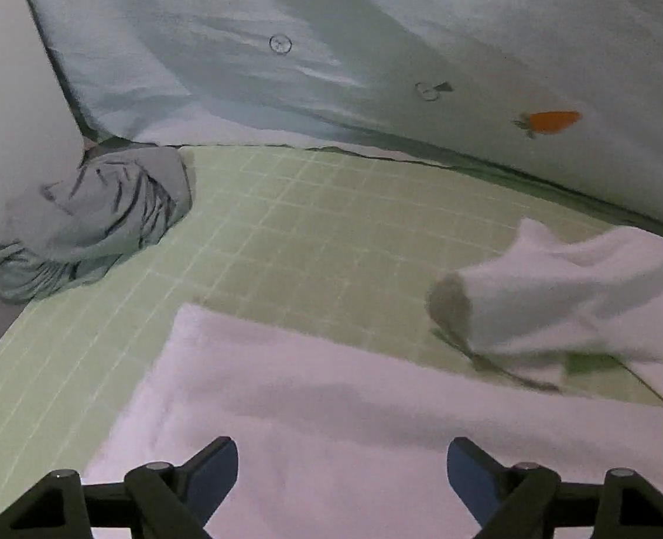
What's the z-distance of the point at column 606, row 461 from the camera (centimetres)? Reply in plain English. Close to 22.5 centimetres.
What's the z-distance of the point at column 221, row 114 from the camera (centimetres)? Reply in plain English. Close to 60.0 centimetres.
What's the z-distance of the point at column 23, row 249 from the camera (centimetres)? Reply in plain English. Close to 38.3 centimetres.
What's the z-distance of the point at column 439, row 297 from the camera (centimetres)? Reply in plain English. Close to 31.3 centimetres.
What's the z-distance of the point at column 338, row 459 from the camera (centimetres)? Reply in plain English. Close to 26.3 centimetres.
What's the z-distance of the point at column 507, row 193 from the camera (centimetres)? Reply in plain English. Close to 47.5 centimetres.
I'd like the distance from the camera to the point at column 226, row 154. Use centimetres. Reply in plain English. Estimated at 56.4 centimetres.
